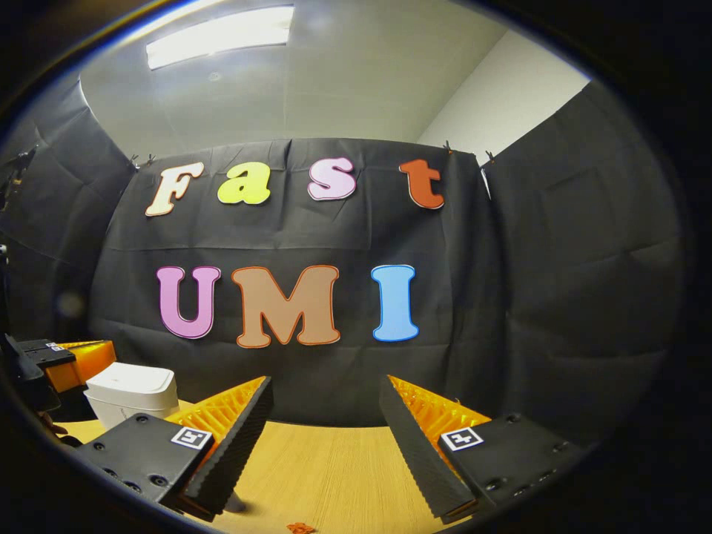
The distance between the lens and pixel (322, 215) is 0.883m.
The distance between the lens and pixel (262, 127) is 1.764m.
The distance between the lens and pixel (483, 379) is 0.753m.
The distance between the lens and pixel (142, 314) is 0.653m.
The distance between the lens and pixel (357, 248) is 0.842m.
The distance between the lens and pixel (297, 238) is 0.836m.
